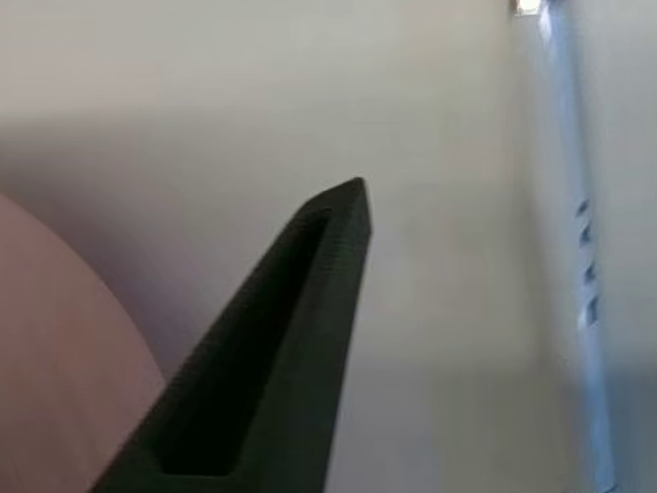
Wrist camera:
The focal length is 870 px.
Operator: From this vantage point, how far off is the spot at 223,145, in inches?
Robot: It's 8.1 inches away.
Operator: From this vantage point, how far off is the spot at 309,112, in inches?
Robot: It's 7.7 inches away.
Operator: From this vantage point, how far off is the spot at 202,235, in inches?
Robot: It's 8.3 inches away.
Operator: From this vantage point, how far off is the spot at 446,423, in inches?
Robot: It's 7.6 inches away.
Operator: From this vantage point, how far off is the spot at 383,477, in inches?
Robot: It's 8.0 inches away.
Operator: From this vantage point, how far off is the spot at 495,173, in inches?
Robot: It's 7.1 inches away.
